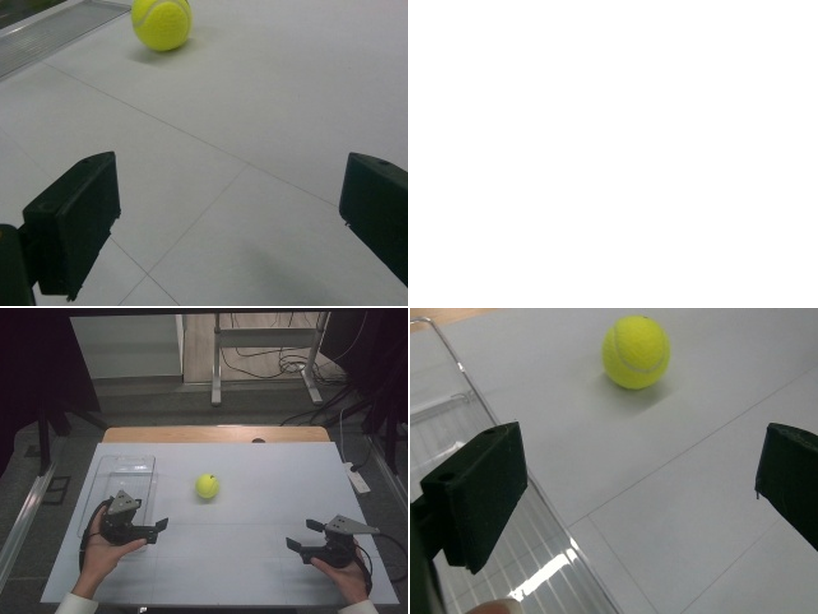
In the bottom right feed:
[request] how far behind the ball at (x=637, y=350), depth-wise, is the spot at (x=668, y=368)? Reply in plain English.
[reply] Close to 0.071 m.
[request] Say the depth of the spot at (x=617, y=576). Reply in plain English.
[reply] It's about 0.187 m away.
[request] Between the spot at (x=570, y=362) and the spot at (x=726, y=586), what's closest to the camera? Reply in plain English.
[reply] The spot at (x=726, y=586), I think.
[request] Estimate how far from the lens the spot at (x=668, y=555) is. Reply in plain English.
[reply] 0.197 m or so.
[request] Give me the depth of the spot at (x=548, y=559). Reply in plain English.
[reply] Approximately 0.191 m.
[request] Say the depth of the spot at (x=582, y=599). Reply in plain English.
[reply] Roughly 0.178 m.
